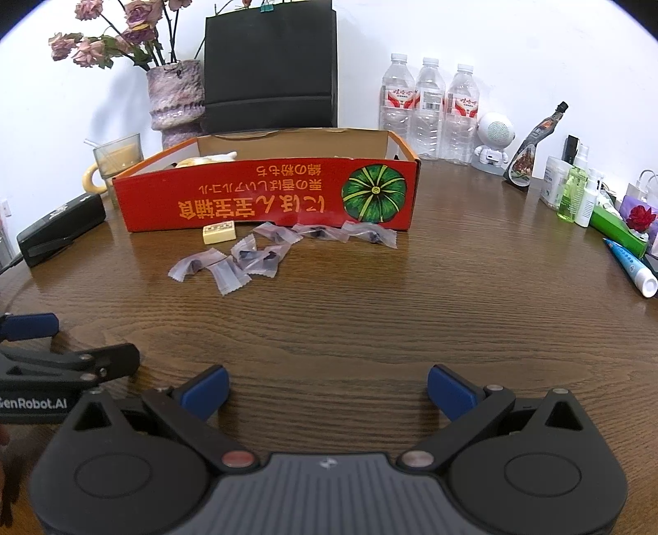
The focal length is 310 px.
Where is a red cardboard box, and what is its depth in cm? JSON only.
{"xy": [332, 177], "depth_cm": 25.7}
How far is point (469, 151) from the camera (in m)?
0.557
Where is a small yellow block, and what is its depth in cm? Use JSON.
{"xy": [216, 233], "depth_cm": 26.7}
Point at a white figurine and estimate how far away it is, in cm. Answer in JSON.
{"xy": [494, 127], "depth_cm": 47.7}
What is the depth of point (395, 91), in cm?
48.0
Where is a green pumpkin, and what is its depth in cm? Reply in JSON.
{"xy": [373, 192], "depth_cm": 26.3}
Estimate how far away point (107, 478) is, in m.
0.040
